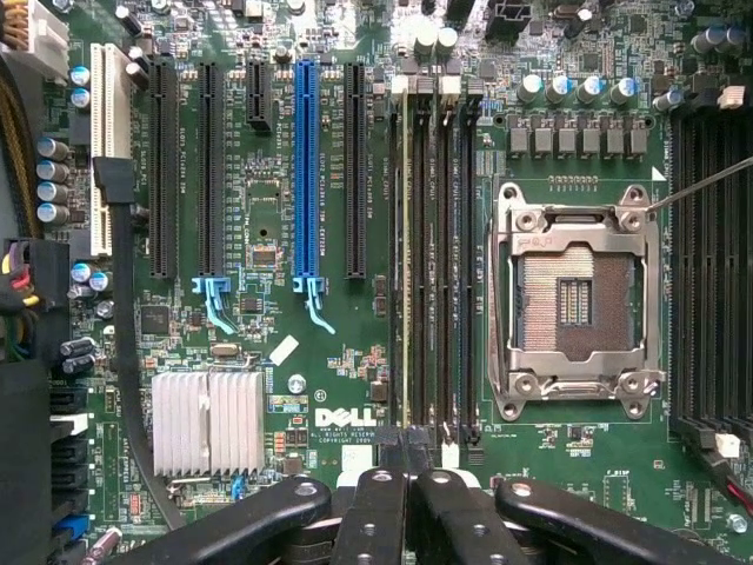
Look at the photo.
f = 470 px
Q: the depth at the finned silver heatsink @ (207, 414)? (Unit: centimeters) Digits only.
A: 19.3
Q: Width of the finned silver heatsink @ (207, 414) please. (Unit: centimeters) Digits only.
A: 4.4
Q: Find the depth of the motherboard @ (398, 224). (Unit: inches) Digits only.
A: 7.8
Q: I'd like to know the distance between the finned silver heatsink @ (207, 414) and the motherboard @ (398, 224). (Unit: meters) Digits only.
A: 0.114
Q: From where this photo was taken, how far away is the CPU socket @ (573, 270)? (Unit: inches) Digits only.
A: 7.9
